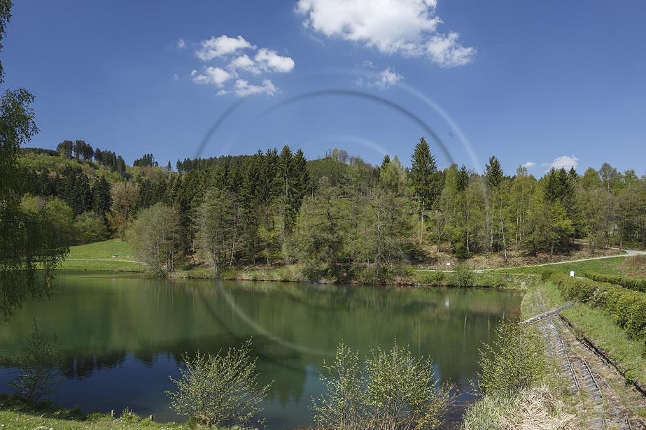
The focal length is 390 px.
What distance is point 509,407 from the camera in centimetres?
1023

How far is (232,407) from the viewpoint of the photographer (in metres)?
11.9

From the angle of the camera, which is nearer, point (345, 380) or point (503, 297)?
point (345, 380)

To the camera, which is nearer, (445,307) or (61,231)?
(61,231)

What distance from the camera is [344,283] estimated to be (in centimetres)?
5682

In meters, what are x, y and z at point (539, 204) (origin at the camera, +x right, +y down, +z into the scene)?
(37.23, -1.78, 65.55)

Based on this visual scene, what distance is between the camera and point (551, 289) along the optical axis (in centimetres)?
3690

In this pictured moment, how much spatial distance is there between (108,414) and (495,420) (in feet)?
39.6

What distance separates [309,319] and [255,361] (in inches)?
522

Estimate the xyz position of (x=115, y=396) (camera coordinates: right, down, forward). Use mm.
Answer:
(-7977, 7022, 15116)

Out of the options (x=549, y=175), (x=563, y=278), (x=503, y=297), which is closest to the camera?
(x=563, y=278)

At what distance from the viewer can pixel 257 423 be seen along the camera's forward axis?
41.9ft

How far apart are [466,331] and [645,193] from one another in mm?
61006

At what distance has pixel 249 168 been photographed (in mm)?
75915

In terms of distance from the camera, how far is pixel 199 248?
68326 millimetres

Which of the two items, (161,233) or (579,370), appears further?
(161,233)

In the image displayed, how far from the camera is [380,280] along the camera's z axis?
5565 cm

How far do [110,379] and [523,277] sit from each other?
5028 cm

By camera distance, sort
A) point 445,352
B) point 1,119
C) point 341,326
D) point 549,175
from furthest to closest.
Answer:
point 549,175
point 341,326
point 445,352
point 1,119

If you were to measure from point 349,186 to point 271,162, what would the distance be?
20661 millimetres

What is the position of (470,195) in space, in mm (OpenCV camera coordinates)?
(25353, -3342, 65910)

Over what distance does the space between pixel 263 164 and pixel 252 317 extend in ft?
155

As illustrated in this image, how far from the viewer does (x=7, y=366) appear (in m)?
17.8
